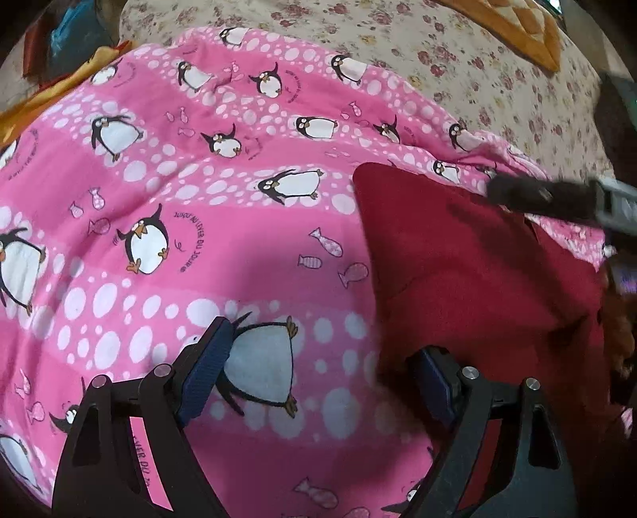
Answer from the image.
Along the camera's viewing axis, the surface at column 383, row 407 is 98 mm out.
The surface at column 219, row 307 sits 119 mm from the camera.
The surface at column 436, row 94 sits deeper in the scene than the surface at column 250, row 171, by 75 mm.
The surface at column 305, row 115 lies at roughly 283 mm from the camera.
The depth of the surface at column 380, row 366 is 110 mm.
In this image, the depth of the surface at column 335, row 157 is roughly 228 mm.
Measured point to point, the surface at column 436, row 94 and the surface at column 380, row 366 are 388 mm apart.
